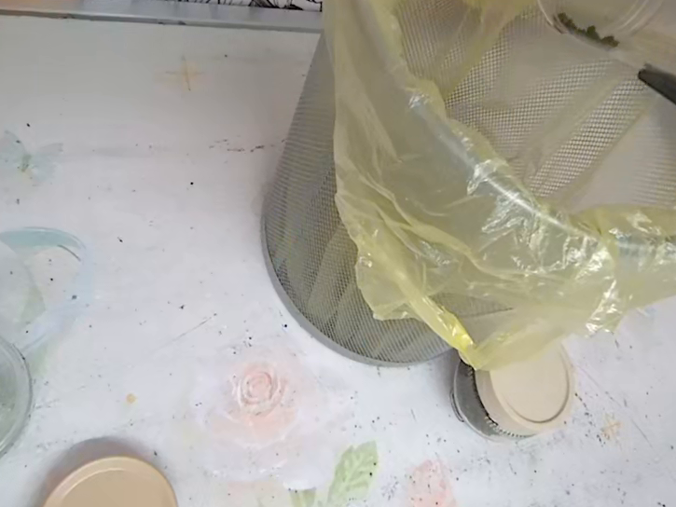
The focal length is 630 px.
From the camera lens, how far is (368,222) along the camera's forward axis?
0.31 meters

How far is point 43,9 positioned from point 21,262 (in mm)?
217

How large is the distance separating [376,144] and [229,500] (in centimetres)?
27.3

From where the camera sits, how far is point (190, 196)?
0.52 metres

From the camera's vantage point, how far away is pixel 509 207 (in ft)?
0.81

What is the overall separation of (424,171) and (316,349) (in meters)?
0.27

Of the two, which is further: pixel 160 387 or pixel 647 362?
pixel 647 362

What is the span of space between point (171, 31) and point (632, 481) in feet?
1.84

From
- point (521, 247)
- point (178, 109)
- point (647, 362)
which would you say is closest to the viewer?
point (521, 247)

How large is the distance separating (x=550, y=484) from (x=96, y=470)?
0.35 m

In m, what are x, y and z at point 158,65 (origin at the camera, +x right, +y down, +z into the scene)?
(-0.152, -0.154, 0.557)

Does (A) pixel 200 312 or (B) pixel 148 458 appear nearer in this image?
(B) pixel 148 458

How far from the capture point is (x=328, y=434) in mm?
477

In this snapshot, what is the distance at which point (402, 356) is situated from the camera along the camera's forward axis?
19.36 inches

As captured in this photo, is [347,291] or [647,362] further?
[647,362]

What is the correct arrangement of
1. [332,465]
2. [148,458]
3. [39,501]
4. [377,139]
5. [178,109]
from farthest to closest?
[178,109] > [332,465] > [148,458] > [39,501] > [377,139]

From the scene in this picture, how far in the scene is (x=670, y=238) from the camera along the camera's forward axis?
0.921 ft

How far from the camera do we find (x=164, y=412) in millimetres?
449

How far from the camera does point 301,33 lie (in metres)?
0.62

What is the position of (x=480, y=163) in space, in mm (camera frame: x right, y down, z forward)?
(58, -34, 246)

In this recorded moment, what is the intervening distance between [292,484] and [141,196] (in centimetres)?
23.3

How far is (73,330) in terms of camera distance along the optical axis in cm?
45.2

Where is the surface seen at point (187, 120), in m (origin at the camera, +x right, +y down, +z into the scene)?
(-0.124, -0.107, 0.545)
